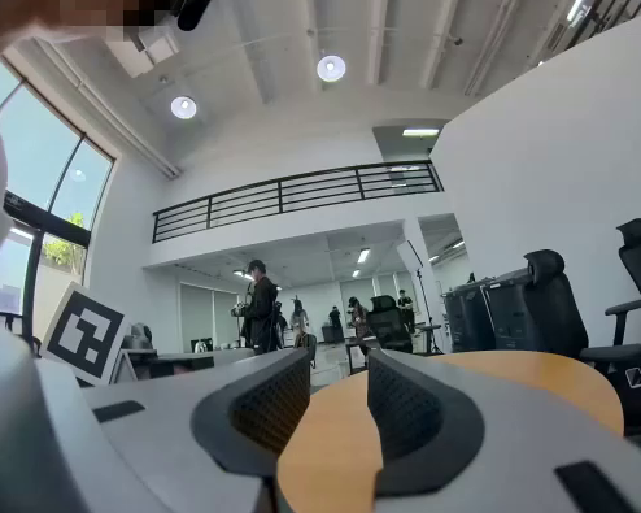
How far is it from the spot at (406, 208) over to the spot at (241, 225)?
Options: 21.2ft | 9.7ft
9.7ft
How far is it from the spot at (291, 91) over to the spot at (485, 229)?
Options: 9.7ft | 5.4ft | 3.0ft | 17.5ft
17.5ft
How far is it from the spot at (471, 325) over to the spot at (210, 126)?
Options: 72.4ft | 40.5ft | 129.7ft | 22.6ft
22.6ft
